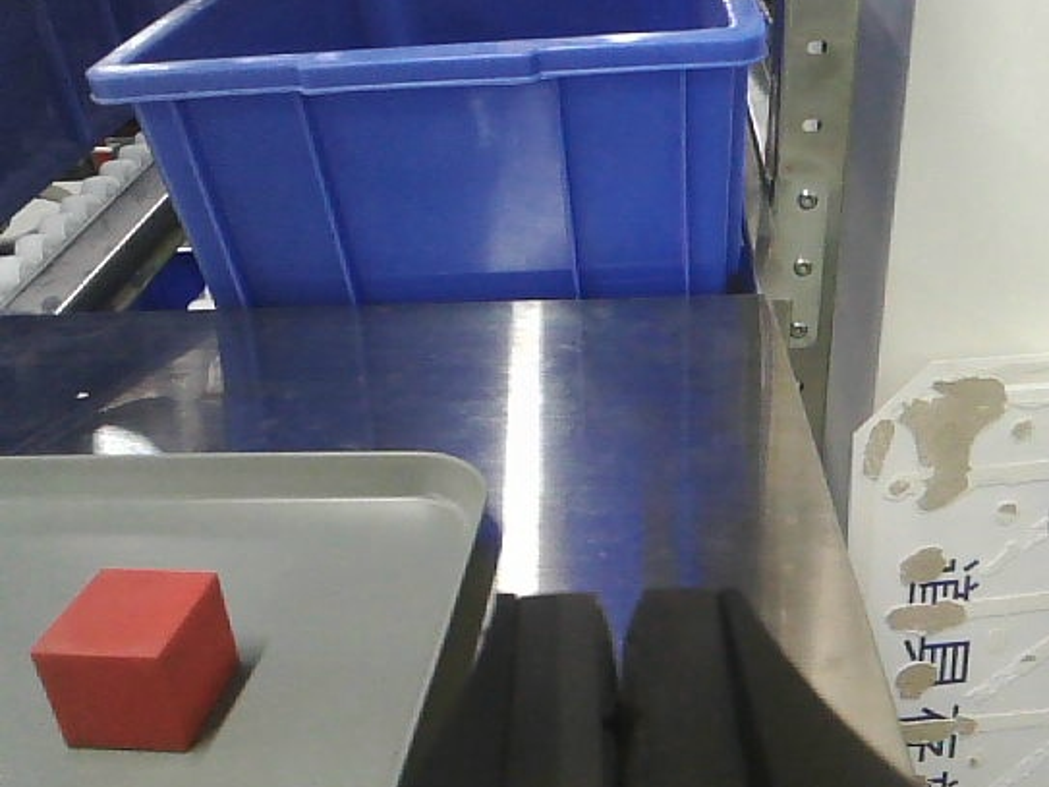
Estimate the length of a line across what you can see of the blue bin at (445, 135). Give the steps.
Actual span ≈ 31.4 cm
Opposite edges: (149, 135), (742, 135)
Apparent span = 742 − 149 = 593 px
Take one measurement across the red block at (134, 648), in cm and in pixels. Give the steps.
Actual span ≈ 4.8 cm
Opposite edges: (132, 748), (136, 572)
Apparent span = √((136 − 132)² + (748 − 572)²) = 176 px
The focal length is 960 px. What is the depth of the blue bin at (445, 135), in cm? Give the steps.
Distance from the camera = focal length × actual span / apparent span = 960 × 31.4 / 593 = 50.8 cm
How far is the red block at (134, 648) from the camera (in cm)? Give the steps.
Distance from the camera = focal length × actual span / apparent span = 960 × 4.8 / 176 = 26.2 cm
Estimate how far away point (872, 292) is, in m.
0.784
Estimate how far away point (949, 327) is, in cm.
78.9
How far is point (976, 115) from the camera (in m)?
0.690
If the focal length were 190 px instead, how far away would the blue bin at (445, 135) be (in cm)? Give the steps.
Distance from the camera = focal length × actual span / apparent span = 190 × 31.4 / 593 = 10.1 cm
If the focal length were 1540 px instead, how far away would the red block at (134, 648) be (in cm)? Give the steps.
Distance from the camera = focal length × actual span / apparent span = 1540 × 4.8 / 176 = 42.0 cm
